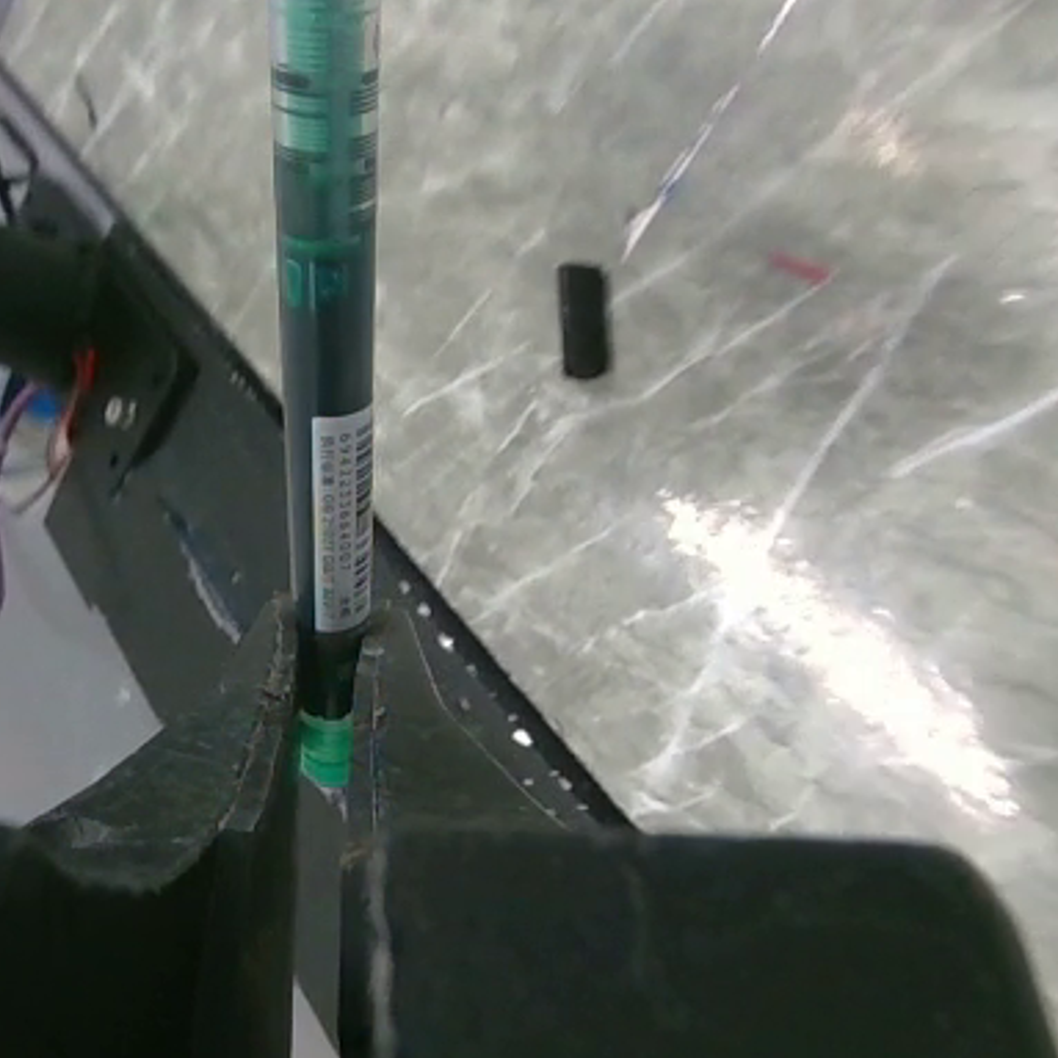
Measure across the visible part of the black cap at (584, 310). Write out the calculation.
Actual size ~ 3.3 cm
Opposite edges: (584, 263), (584, 379)
Size in the image = 379 - 263 = 116 px
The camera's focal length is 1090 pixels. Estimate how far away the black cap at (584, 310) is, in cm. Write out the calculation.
Distance = focal length * actual size / size in the image = 1090 * 3.3 / 116 = 31.0 cm
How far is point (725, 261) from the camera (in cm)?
27.2
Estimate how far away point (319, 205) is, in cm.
10.1
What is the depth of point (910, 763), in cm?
22.3
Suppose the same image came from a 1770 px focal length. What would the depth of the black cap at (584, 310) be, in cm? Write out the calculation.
Distance = focal length * actual size / size in the image = 1770 * 3.3 / 116 = 50.4 cm
